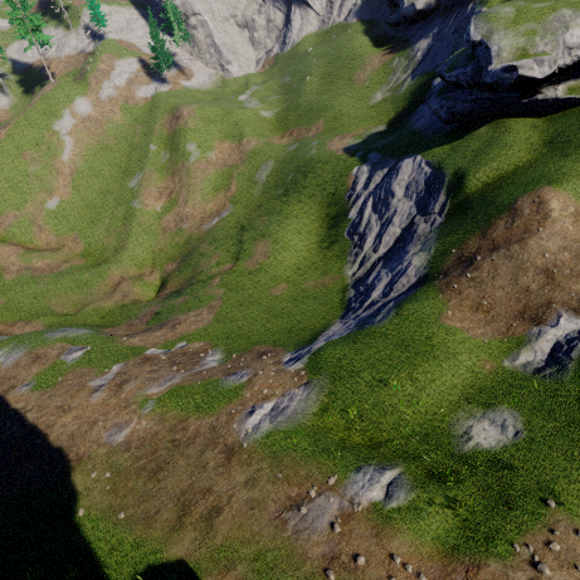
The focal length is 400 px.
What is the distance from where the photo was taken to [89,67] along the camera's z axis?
63998 millimetres

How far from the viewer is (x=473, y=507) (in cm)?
1467

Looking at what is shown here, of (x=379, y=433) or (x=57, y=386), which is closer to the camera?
(x=379, y=433)

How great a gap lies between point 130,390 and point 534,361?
21926 mm

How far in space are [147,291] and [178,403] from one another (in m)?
24.8

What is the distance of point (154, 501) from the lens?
18.1 metres

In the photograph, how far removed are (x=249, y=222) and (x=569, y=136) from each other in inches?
1178

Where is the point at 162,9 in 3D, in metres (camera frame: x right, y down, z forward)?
(-22.58, -49.74, 68.57)

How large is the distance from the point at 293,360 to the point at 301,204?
76.2 ft

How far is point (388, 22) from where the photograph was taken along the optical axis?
58671 mm

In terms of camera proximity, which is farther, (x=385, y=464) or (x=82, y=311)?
(x=82, y=311)

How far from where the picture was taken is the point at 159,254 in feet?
161

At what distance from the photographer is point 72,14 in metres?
69.3

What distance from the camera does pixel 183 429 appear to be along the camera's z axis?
844 inches

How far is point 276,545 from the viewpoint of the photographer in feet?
49.7

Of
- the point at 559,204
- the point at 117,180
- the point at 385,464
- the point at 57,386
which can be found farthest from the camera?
the point at 117,180

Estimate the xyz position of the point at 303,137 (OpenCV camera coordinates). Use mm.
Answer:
(1756, -20323, 52713)

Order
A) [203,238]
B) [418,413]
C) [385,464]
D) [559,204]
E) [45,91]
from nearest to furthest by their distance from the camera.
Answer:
[385,464] → [418,413] → [559,204] → [203,238] → [45,91]

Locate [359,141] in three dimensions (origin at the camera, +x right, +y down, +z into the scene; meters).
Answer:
(7.81, -16.99, 45.35)

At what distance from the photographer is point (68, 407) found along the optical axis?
24426 mm

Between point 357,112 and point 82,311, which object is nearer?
point 82,311

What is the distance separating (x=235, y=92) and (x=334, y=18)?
20596 millimetres

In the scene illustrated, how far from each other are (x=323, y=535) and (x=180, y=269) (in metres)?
34.4
